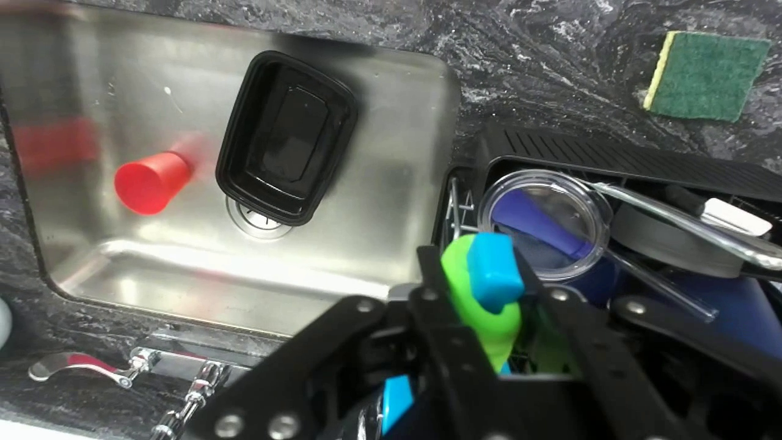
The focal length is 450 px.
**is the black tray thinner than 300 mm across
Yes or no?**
Yes.

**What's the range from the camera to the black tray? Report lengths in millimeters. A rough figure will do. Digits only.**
656

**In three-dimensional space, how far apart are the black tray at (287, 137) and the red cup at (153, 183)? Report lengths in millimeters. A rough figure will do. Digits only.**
194

